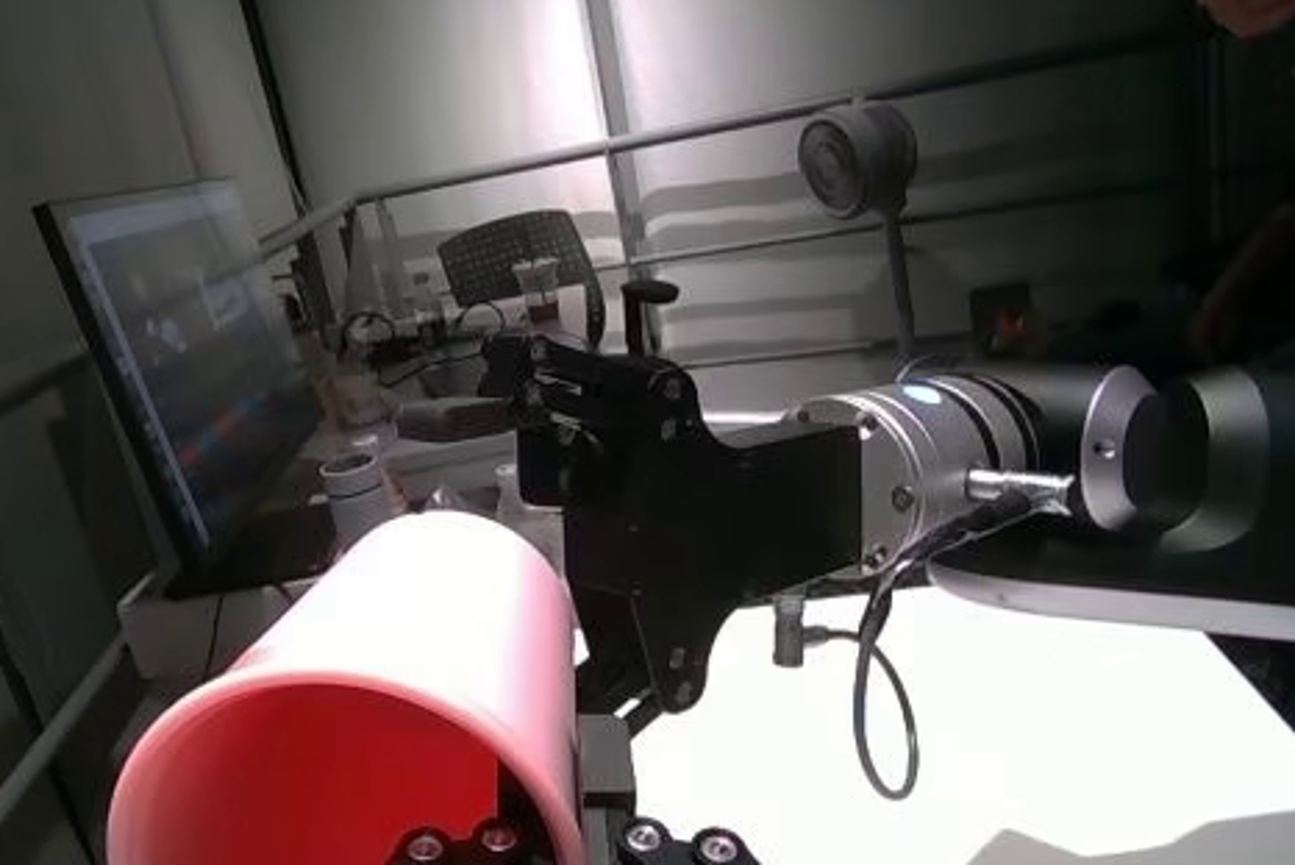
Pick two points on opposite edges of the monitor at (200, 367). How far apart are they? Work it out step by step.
True size ≈ 34.7 cm
Edge pixels: (134, 196), (255, 507)
Size in pixels = sqrt((255 - 134)^2 + (507 - 196)^2) = 334 px
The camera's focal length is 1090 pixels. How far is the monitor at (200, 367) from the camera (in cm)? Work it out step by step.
Depth = focal length * true size / size in pixels = 1090 * 34.7 / 334 = 113.2 cm
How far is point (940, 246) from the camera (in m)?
3.082
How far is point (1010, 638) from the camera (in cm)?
68.4
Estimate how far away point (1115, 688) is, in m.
0.609
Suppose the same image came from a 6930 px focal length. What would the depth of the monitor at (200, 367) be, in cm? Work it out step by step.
Depth = focal length * true size / size in pixels = 6930 * 34.7 / 334 = 720.0 cm
